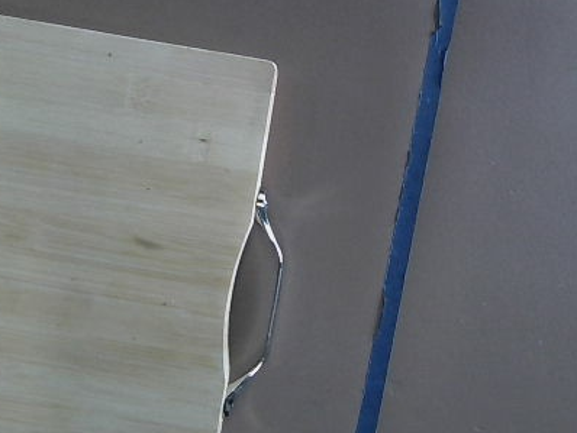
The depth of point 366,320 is 14in.
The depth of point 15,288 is 13in.
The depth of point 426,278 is 14in.
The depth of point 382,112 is 13in.
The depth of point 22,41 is 13in.
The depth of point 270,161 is 14in.
